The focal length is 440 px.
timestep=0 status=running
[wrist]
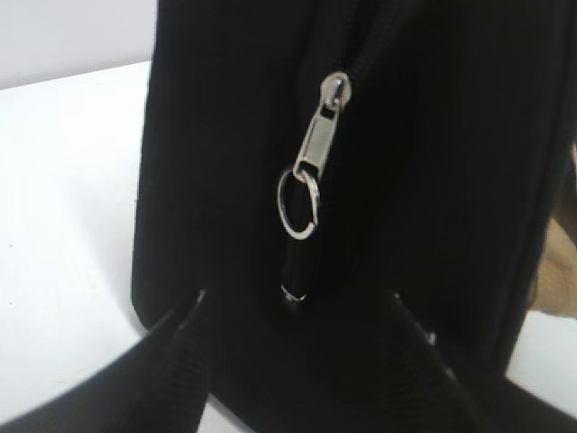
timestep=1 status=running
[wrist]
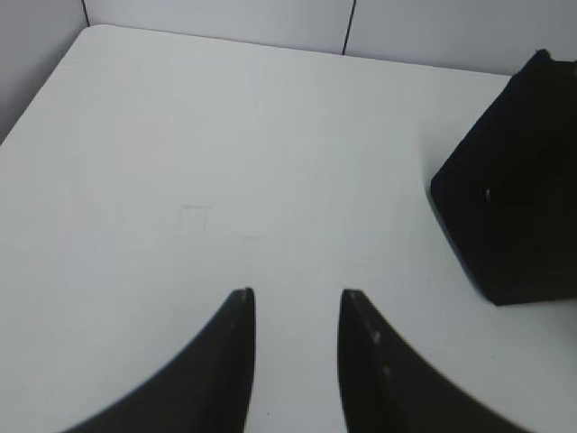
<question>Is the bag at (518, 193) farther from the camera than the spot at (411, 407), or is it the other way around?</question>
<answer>the bag at (518, 193)</answer>
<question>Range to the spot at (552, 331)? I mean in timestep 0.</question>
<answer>0.204m</answer>
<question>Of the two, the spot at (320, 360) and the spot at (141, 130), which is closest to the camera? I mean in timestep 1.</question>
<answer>the spot at (320, 360)</answer>
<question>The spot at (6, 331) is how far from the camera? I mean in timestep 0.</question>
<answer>0.195m</answer>
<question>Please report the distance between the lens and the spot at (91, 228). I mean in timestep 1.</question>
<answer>0.381m</answer>
